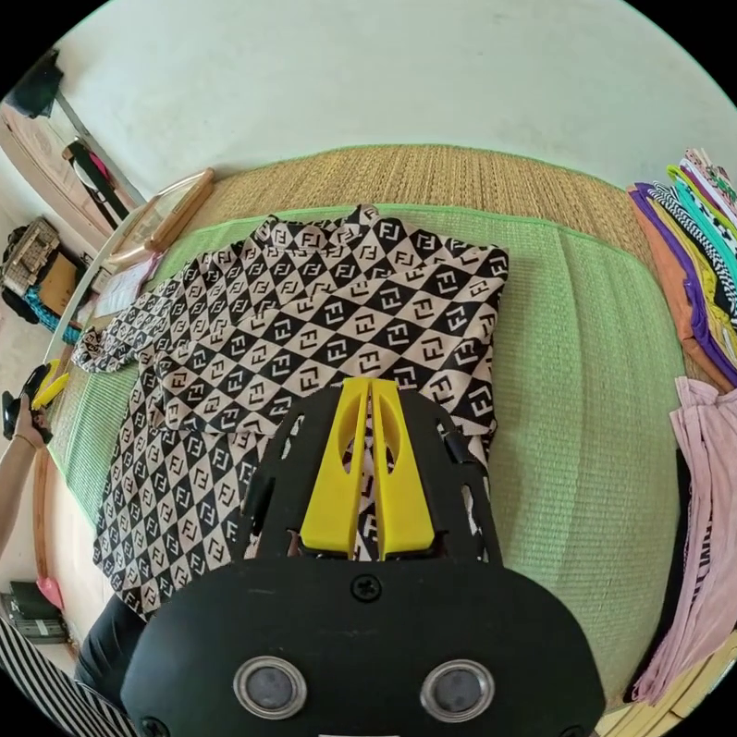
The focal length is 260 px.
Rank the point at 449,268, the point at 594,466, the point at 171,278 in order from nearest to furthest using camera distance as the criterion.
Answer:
the point at 594,466 < the point at 449,268 < the point at 171,278

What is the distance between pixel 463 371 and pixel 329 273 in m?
0.262

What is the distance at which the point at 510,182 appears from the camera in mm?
437

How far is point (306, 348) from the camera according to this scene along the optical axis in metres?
0.343

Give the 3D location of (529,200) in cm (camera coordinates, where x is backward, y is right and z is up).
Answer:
(-40.7, 32.5, 35.0)

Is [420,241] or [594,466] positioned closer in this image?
[594,466]

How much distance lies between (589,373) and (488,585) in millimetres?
345

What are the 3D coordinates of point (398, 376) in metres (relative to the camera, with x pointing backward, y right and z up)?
(-0.302, 0.035, -0.009)

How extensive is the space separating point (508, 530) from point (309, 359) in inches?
12.42

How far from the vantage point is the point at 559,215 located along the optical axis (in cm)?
38.3

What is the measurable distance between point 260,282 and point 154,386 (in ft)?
0.908

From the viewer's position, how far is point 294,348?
34.6 centimetres

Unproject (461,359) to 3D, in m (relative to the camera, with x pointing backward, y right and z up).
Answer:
(-0.275, 0.103, 0.011)

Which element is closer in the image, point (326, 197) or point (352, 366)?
point (352, 366)

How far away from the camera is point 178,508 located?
29.0cm

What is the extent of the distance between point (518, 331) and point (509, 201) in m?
0.317

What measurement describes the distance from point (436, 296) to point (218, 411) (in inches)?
13.43

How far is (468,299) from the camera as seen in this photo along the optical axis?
31.1 centimetres

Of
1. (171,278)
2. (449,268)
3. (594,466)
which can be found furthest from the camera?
(171,278)

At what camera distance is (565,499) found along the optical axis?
8.45 inches

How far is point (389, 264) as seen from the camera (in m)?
0.386

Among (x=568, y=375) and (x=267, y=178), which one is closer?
(x=568, y=375)

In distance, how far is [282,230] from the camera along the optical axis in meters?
0.417
